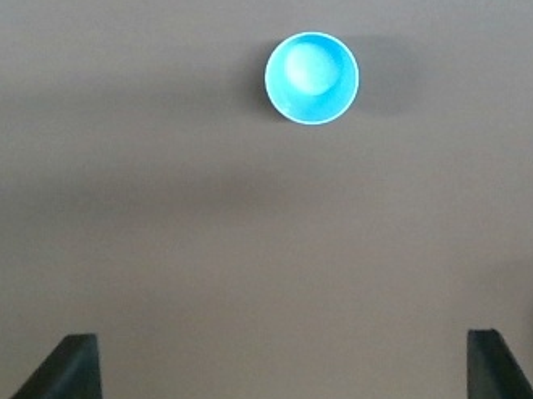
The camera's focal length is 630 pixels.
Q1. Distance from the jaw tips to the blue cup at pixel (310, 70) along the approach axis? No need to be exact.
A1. 437 mm from the fingertips.

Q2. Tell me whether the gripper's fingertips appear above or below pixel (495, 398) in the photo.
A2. The gripper's fingertips appear above pixel (495, 398) in the photo.

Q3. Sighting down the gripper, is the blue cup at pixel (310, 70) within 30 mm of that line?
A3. No.

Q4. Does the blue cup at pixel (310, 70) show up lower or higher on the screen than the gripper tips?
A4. The blue cup at pixel (310, 70) is higher in the picture.

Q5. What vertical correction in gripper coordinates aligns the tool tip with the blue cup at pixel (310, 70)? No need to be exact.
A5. Move the gripper 49 mm up.

